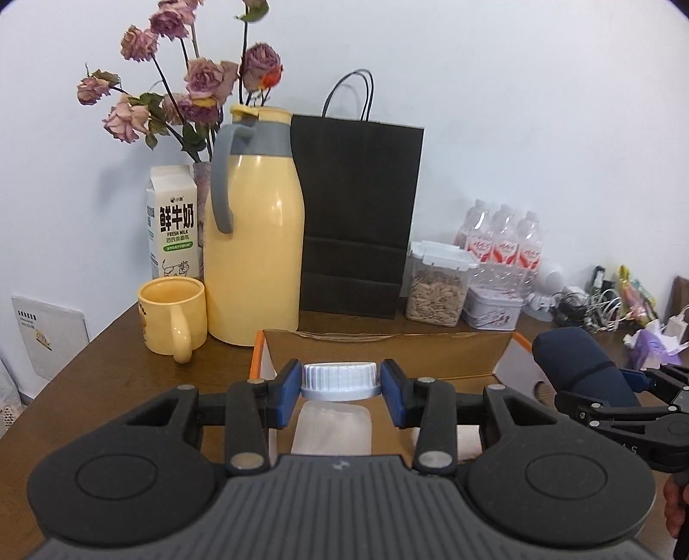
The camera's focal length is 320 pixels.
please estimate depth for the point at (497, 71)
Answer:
Approximately 0.504 metres
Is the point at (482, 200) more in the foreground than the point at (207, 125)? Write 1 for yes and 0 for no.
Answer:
0
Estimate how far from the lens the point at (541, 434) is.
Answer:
Approximately 0.061 metres
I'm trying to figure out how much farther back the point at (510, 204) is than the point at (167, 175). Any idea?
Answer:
Approximately 0.176 metres
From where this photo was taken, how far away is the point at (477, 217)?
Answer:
Approximately 0.600 metres
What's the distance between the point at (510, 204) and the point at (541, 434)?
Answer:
Approximately 0.666 metres
